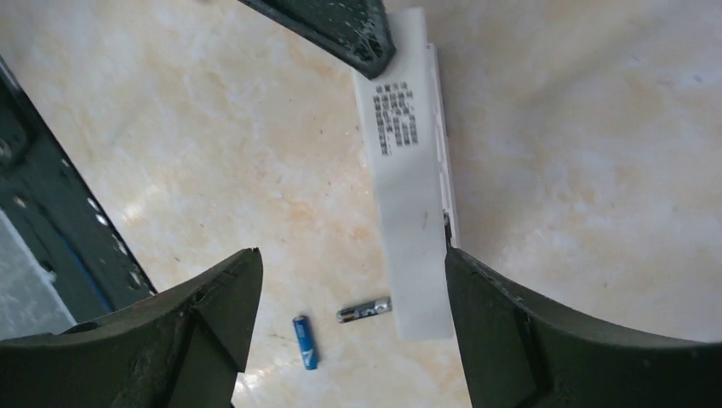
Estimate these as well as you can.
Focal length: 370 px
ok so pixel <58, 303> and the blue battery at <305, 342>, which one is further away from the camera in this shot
pixel <58, 303>
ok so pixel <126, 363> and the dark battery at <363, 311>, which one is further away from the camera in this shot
dark battery at <363, 311>
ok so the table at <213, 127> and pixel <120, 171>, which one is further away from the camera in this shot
pixel <120, 171>
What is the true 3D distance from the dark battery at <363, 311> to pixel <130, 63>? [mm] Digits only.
265
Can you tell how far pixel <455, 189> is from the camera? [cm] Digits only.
22.9
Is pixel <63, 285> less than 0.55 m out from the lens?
Yep
